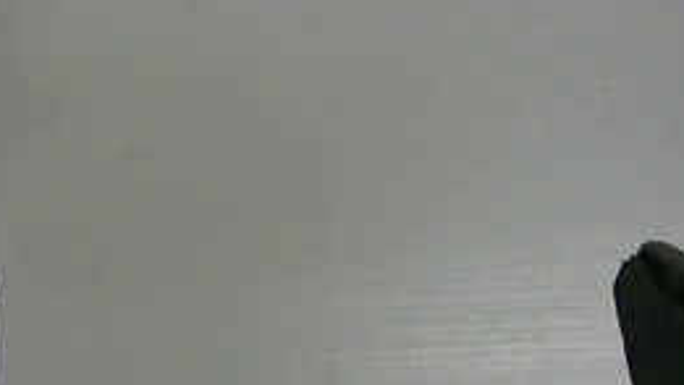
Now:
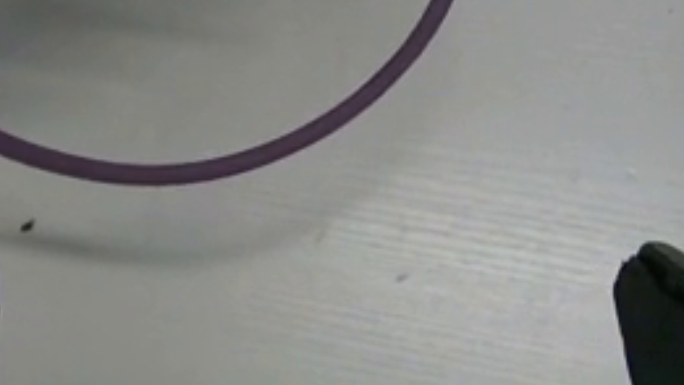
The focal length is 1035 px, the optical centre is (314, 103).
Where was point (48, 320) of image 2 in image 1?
out of view
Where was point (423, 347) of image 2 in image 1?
out of view
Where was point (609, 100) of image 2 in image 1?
[567, 184]
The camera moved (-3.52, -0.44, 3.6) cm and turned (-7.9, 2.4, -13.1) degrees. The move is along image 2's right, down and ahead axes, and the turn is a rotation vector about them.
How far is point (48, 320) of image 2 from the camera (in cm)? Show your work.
In image 1: out of view, so can't triangulate
Estimated depth ≈ 43.6 cm
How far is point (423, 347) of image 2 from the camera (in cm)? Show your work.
In image 1: out of view, so can't triangulate
Estimated depth ≈ 43.1 cm
